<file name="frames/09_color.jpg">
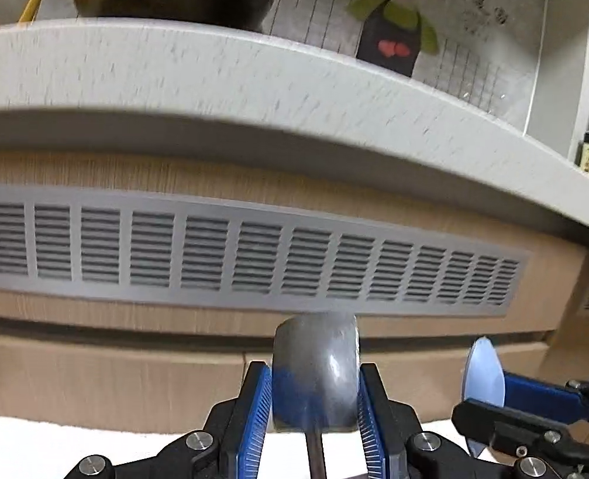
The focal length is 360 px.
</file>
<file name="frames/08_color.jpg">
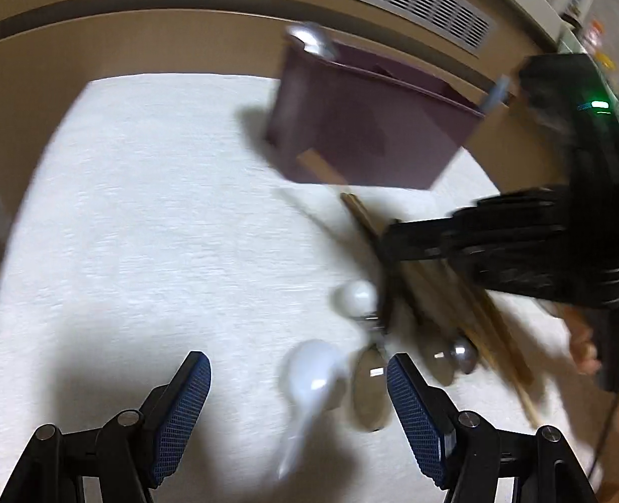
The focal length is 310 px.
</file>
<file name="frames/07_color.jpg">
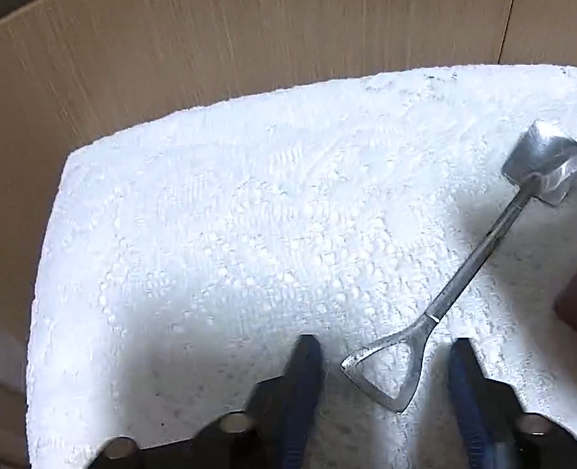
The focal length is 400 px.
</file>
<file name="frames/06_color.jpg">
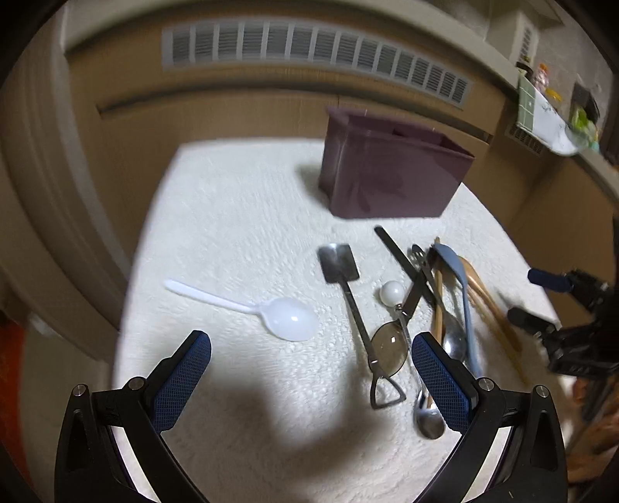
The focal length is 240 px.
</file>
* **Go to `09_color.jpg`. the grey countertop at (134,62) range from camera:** 17.1 centimetres
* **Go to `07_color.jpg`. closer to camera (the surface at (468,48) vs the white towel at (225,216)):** The white towel at (225,216)
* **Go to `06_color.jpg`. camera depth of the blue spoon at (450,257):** 22.1 centimetres
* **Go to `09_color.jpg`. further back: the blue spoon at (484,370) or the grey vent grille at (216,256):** The grey vent grille
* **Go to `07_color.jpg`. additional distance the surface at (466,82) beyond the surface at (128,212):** 2.8 centimetres
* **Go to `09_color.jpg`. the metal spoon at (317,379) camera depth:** 10.8 centimetres
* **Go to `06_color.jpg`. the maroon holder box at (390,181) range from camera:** 23.0 centimetres
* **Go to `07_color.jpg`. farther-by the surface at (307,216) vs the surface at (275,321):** 2.4 centimetres
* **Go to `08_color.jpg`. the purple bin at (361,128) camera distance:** 21.7 centimetres
